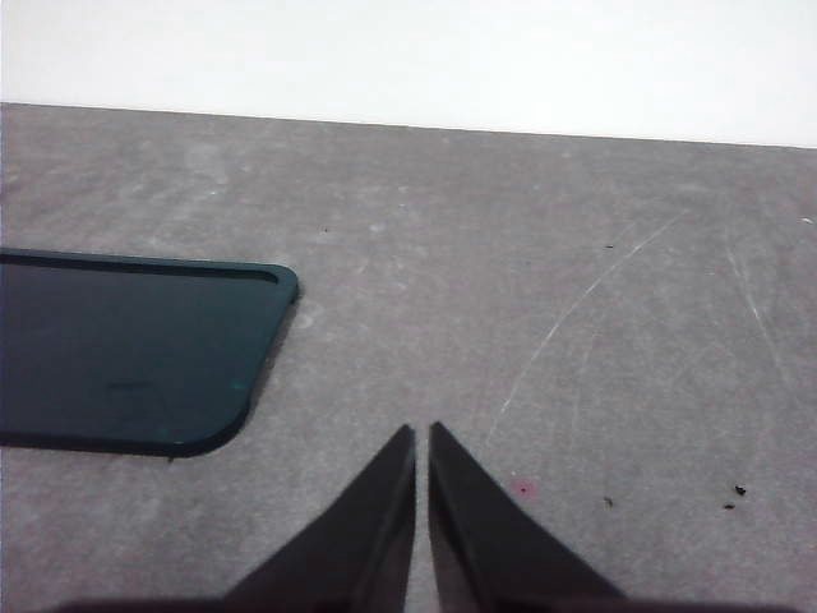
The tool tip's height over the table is 0.116 m.
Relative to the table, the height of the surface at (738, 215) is 0.000 m.
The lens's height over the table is 0.209 m.
